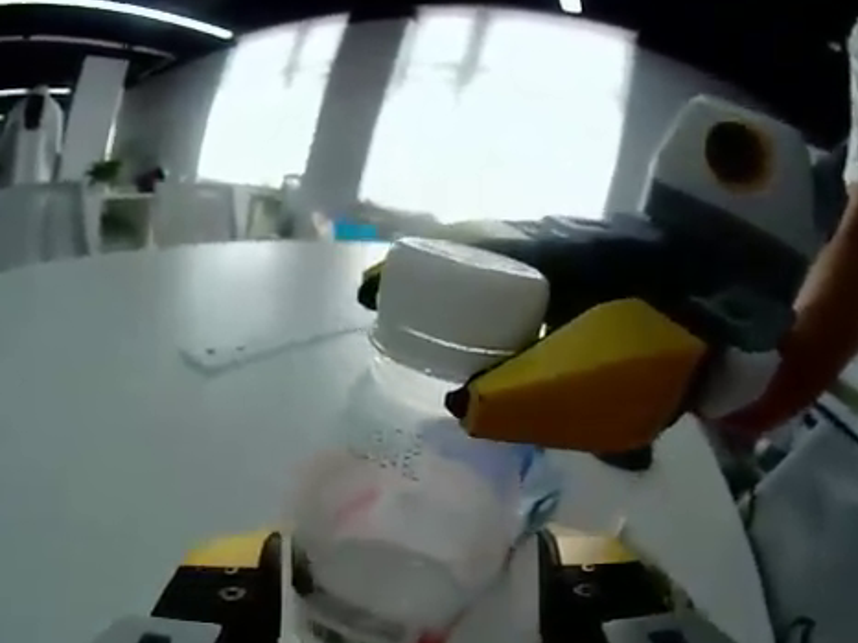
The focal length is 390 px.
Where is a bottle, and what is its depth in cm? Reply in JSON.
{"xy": [407, 522], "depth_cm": 8.1}
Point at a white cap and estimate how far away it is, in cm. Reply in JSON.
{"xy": [461, 306], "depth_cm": 6.8}
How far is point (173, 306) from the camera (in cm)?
47.2
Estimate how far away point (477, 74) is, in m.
2.154
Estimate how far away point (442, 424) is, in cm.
7.9
